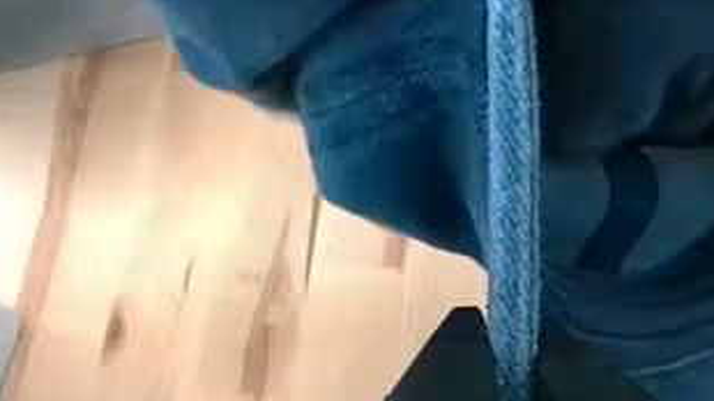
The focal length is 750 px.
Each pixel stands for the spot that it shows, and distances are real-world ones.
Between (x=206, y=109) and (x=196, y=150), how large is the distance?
23mm

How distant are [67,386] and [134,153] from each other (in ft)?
0.37

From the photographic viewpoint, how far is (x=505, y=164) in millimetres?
86

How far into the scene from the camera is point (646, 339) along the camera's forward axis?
14.9 cm

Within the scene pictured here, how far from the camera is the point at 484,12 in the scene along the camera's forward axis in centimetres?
8.9

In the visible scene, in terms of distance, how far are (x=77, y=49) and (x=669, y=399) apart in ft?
1.14

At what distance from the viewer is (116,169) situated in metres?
0.38

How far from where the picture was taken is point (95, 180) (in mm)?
378

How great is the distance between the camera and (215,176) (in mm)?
374

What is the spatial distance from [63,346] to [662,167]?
292 millimetres

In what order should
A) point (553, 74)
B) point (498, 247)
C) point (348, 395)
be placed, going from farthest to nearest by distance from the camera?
point (348, 395) → point (553, 74) → point (498, 247)

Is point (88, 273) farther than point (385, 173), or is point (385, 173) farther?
point (88, 273)

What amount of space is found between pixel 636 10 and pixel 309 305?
0.810ft

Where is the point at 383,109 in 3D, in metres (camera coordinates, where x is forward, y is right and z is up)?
(0.108, 0.004, 0.013)

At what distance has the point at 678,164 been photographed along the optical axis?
14.9cm

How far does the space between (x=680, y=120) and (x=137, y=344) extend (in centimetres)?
27.6

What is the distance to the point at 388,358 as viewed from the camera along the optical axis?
1.108 feet

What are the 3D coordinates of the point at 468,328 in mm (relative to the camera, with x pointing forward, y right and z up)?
(98, 15, -17)

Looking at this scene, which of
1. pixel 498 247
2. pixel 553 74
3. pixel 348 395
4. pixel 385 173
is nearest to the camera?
pixel 498 247

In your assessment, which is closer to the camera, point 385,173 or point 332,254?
point 385,173

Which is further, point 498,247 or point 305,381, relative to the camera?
point 305,381

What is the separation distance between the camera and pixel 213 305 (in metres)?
0.35

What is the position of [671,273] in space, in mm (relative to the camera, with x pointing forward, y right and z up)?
(152, 67, -15)
